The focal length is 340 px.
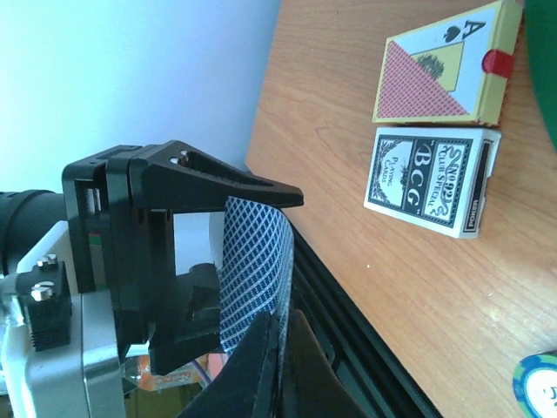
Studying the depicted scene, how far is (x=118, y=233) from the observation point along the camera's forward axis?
14.2 centimetres

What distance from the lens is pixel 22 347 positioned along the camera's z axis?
8.8 cm

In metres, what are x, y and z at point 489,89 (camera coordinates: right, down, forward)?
(0.118, -0.067, 0.189)

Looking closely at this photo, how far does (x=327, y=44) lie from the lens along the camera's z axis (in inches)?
14.58

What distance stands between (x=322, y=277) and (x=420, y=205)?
18.0 cm

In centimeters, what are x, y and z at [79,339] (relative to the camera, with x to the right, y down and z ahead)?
(-5.7, 3.7, 9.6)

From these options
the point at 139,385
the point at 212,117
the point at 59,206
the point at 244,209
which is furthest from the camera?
the point at 139,385

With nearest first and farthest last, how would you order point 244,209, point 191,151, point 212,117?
point 244,209 → point 191,151 → point 212,117

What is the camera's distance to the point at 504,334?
19.4cm

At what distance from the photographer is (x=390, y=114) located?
0.832ft

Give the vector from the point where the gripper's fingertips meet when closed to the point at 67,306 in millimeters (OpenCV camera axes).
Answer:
(-65, -4, 6)

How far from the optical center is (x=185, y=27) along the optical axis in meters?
0.494

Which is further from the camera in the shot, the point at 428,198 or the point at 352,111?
the point at 352,111

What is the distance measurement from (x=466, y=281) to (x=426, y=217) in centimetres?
4.8

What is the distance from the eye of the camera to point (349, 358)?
0.322 meters

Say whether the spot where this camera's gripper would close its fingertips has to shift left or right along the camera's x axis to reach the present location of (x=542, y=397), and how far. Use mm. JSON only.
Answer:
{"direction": "right", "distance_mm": 127}

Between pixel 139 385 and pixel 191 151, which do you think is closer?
pixel 191 151

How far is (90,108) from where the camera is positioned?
19.75 inches

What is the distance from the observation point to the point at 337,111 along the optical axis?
0.349 meters

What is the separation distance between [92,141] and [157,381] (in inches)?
19.73

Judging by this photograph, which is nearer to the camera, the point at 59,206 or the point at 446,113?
the point at 59,206

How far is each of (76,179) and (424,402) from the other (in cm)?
26.8

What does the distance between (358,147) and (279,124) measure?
17.9cm

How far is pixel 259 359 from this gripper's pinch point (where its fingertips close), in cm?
3.1

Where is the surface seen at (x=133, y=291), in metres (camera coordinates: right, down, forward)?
(-0.065, 0.037, 0.152)

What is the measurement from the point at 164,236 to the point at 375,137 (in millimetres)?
176

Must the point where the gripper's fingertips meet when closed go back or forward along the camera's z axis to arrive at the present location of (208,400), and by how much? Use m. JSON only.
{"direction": "back", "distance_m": 0.044}
